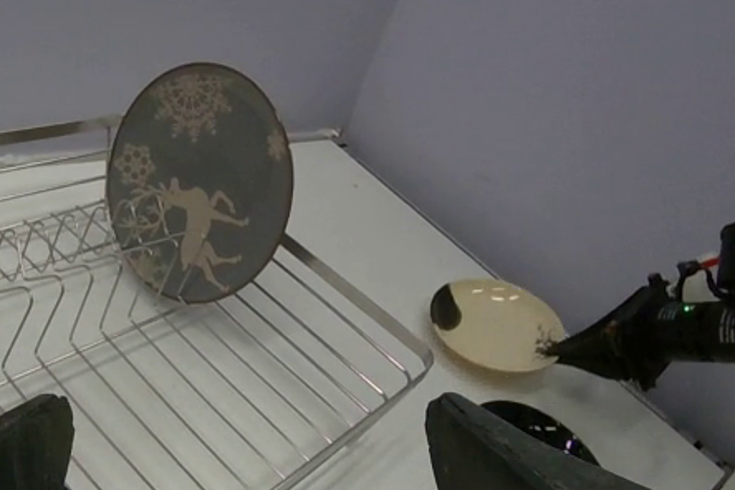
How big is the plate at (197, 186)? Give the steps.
Physical size ≈ 21.0 cm
Edge pixels: (199, 63), (199, 302)
Apparent size = 302 − 63 = 239 px
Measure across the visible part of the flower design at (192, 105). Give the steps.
Physical size ≈ 5.5 cm
Edge pixels: (188, 74), (197, 138)
Apparent size = √((197 − 188)² + (138 − 74)²) = 65 px
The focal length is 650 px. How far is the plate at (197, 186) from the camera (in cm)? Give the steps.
Depth = focal length × physical size ÷ apparent size = 650 × 21.0 ÷ 239 = 57.1 cm
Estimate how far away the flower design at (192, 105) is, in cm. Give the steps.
Depth = focal length × physical size ÷ apparent size = 650 × 5.5 ÷ 65 = 55.0 cm
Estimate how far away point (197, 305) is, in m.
0.65
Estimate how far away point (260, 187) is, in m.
0.56
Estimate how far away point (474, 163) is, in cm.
93.0
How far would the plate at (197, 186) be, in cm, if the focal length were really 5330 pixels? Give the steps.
Depth = focal length × physical size ÷ apparent size = 5330 × 21.0 ÷ 239 = 468.3 cm
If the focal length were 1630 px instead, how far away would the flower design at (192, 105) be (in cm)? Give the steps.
Depth = focal length × physical size ÷ apparent size = 1630 × 5.5 ÷ 65 = 137.9 cm
